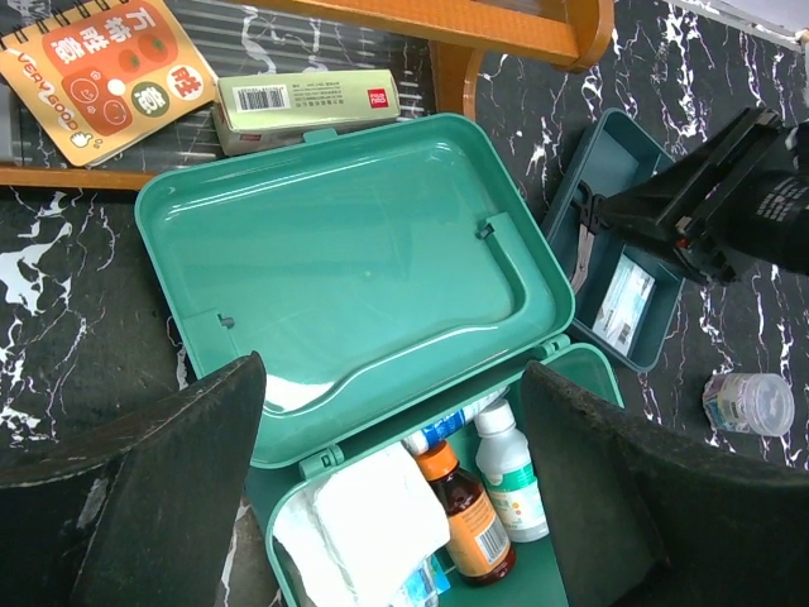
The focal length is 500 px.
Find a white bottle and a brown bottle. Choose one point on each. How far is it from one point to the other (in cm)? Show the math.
White bottle: at (503, 455), depth ~ 35.8 cm
Brown bottle: at (482, 550), depth ~ 33.5 cm
Offset in the image plane ~ 6.1 cm
Depth offset = 35.8 - 33.5 = 2.3 cm
Total distance = sqrt(offset in the image plane**2 + depth offset**2) = sqrt(6.1**2 + 2.3**2) = 6.5 cm
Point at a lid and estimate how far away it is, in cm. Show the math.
Position in the image: (377, 259)
Edge pixels: (291, 147), (419, 400)
Apparent size = sqrt((419 - 291)**2 + (400 - 147)**2) = 284 px
Actual size ~ 15.6 cm
Depth = focal length * actual size / apparent size = 500 * 15.6 / 284 = 27.5 cm
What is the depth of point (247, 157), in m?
0.265
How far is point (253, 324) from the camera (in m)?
0.261
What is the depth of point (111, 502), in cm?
7.1
